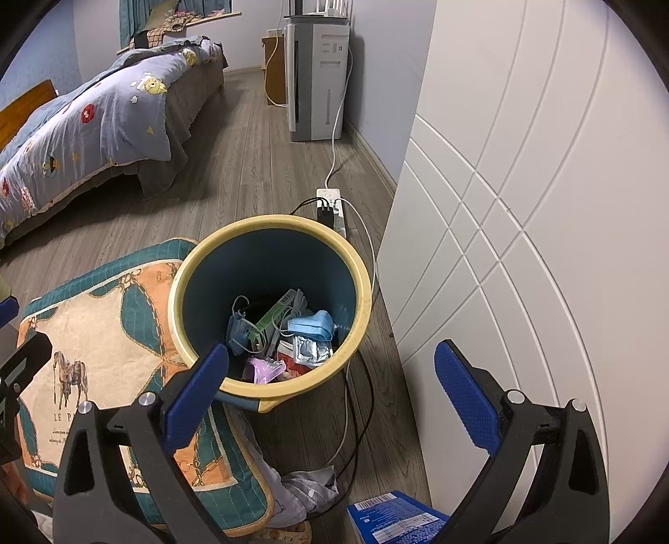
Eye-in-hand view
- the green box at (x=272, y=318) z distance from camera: 43.5 centimetres
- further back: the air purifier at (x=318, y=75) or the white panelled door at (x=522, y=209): the air purifier
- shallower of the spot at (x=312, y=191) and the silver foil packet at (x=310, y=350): the silver foil packet at (x=310, y=350)
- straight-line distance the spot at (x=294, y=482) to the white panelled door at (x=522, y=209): 46.1 centimetres
